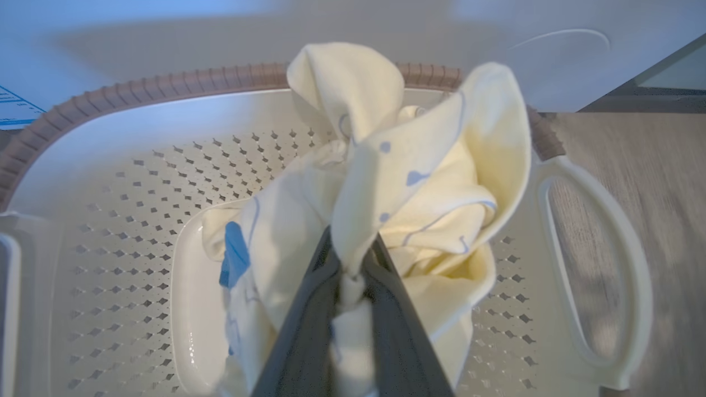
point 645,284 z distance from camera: 3.8 in
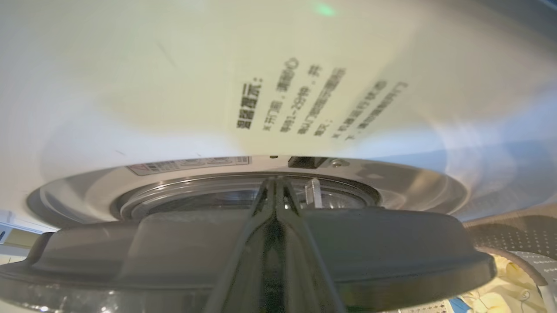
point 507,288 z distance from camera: 11.8 in
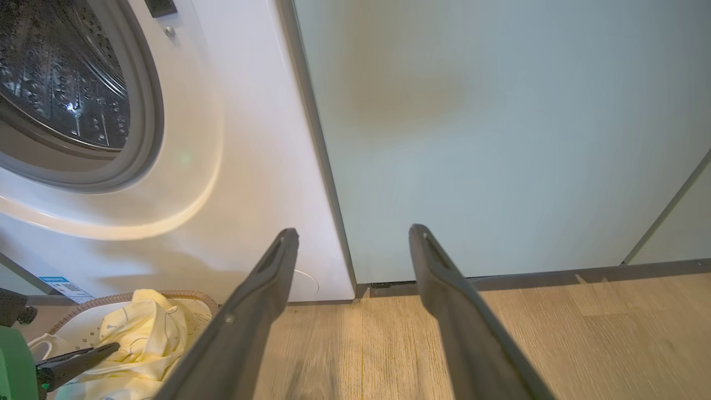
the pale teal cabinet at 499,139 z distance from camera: 10.6 in
